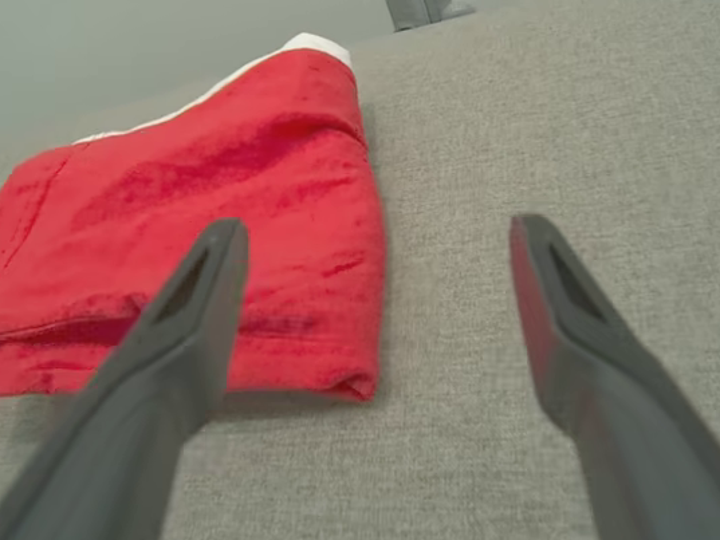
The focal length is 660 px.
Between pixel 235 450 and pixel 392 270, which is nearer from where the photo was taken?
pixel 235 450

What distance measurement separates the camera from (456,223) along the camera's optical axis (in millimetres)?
255

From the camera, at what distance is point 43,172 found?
11.38 inches

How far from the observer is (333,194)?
10.14 inches

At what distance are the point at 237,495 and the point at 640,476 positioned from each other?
16.4 cm

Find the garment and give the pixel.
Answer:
[168,240]

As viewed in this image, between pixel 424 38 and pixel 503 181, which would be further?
pixel 424 38

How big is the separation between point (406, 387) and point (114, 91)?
78.5 cm

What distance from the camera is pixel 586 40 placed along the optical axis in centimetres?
32.2

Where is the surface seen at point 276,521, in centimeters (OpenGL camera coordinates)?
(-2.4, -7.3, -20.3)

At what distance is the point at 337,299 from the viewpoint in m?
0.214

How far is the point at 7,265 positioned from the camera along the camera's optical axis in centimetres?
25.1

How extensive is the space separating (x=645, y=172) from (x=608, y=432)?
192 mm

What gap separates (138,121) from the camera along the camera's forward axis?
1.443 ft

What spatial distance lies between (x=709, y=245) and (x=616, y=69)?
0.383 feet

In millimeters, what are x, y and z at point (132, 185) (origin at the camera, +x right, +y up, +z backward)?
(-92, 34, -264)

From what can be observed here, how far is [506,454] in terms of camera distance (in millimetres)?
191
